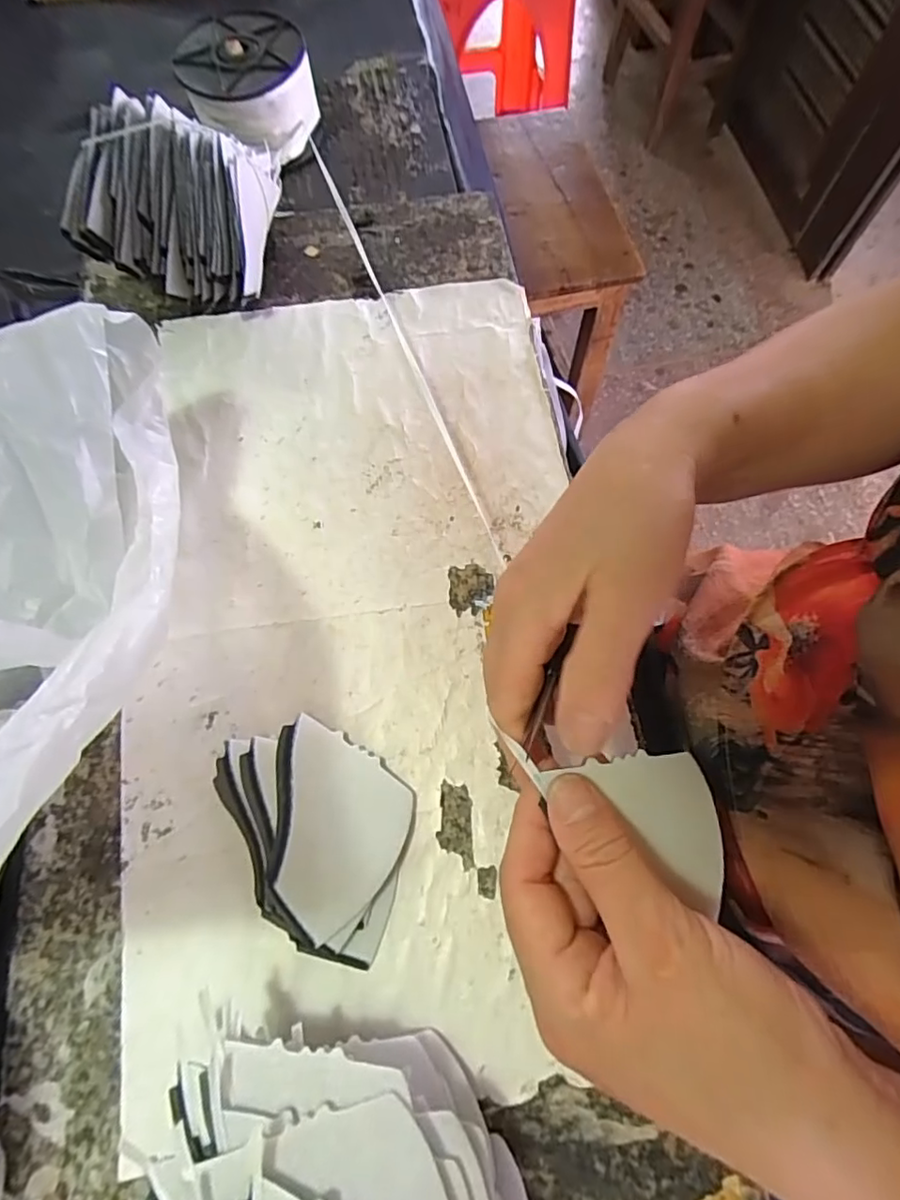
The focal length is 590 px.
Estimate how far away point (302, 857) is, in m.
0.26
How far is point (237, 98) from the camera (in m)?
0.40
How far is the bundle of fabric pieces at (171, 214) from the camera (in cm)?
37.2
